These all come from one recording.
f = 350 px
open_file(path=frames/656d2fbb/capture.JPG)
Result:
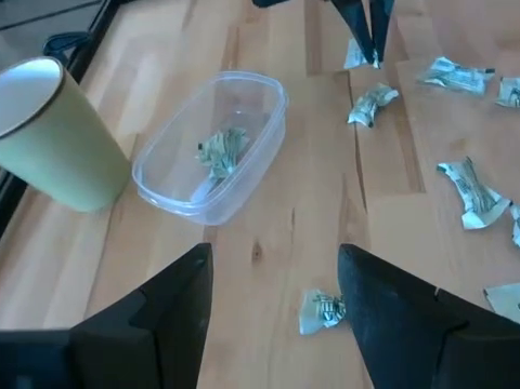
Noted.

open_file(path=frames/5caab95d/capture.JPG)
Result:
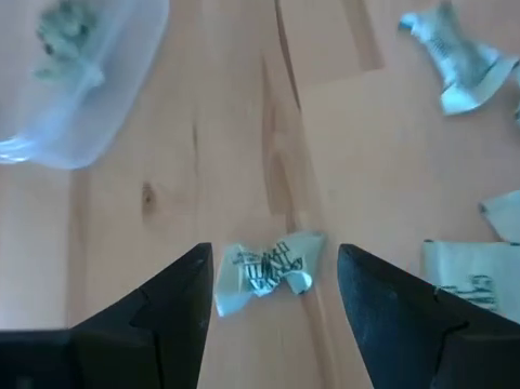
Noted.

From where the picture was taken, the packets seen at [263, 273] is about 6 in away.
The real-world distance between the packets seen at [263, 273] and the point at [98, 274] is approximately 3 in.
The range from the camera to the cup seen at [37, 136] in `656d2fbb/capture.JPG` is 10 in.
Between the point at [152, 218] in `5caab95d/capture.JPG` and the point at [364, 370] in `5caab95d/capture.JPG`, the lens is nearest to the point at [364, 370] in `5caab95d/capture.JPG`.
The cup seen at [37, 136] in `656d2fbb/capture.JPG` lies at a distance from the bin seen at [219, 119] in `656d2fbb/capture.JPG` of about 7 in.
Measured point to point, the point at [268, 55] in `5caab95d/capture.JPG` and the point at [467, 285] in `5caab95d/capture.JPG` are 6 in apart.
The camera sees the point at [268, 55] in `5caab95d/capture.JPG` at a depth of 7 in.
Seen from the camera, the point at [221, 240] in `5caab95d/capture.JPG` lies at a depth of 6 in.
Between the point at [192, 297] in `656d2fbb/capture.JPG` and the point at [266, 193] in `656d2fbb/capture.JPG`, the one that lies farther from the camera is the point at [266, 193] in `656d2fbb/capture.JPG`.
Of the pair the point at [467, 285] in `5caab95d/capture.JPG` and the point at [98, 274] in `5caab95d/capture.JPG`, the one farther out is the point at [98, 274] in `5caab95d/capture.JPG`.
